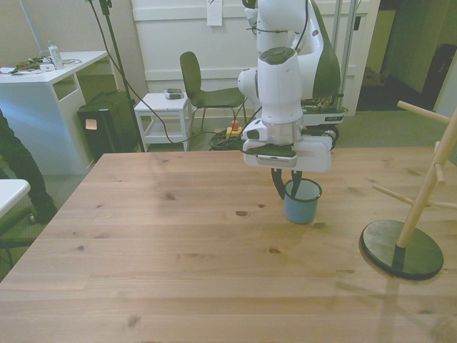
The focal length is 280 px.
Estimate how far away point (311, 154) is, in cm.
59.8
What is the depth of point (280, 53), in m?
0.522
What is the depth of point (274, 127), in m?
0.570
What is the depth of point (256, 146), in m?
0.649
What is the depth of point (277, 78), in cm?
51.6
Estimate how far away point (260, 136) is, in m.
0.606
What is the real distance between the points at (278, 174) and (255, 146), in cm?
8.8
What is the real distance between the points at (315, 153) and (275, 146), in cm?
8.5
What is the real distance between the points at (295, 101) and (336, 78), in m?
0.117
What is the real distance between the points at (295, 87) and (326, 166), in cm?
18.1
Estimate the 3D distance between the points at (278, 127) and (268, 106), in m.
0.046
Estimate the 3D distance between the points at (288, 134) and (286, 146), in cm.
3.6
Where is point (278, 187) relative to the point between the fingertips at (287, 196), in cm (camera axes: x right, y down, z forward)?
-2.5, -2.5, -1.7
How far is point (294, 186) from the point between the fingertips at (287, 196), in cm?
5.1
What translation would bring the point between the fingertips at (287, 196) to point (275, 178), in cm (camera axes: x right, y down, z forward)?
-3.4, -4.8, -2.9
